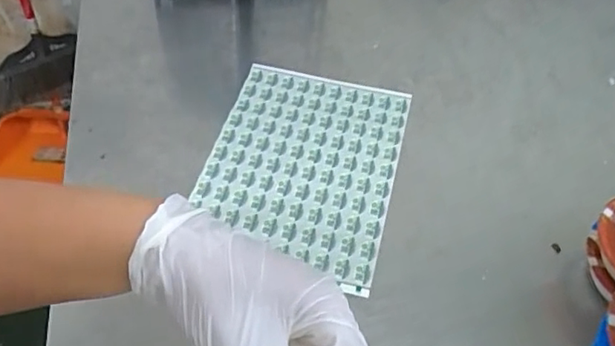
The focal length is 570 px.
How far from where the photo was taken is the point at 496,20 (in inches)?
30.42

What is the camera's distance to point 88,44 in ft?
2.506

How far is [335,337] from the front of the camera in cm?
26.2

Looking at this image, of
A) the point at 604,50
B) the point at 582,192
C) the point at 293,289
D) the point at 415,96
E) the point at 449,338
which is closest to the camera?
the point at 293,289

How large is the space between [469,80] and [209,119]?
0.331 metres

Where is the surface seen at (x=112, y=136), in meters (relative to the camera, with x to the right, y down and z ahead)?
(-0.241, -0.045, 0.705)

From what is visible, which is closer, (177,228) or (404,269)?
(177,228)

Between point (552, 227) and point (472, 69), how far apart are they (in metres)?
0.235

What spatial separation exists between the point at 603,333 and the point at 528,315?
0.106m

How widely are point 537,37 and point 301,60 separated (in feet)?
1.039

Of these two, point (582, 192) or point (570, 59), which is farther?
point (570, 59)

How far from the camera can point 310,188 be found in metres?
0.627

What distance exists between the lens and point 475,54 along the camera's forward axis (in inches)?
29.32

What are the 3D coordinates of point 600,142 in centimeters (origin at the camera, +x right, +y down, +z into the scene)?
(34.0, -3.5, 66.2)

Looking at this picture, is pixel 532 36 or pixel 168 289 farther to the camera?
pixel 532 36

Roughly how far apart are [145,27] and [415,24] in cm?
36.2

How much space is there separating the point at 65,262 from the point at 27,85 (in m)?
1.403

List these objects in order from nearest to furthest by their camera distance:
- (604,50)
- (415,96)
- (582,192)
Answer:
(582,192)
(415,96)
(604,50)

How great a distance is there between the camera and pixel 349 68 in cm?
78.0

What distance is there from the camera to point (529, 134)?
0.670m

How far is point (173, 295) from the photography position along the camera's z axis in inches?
10.57

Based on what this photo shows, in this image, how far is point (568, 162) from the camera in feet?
2.120

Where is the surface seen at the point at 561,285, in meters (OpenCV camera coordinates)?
(0.259, 0.115, 0.581)
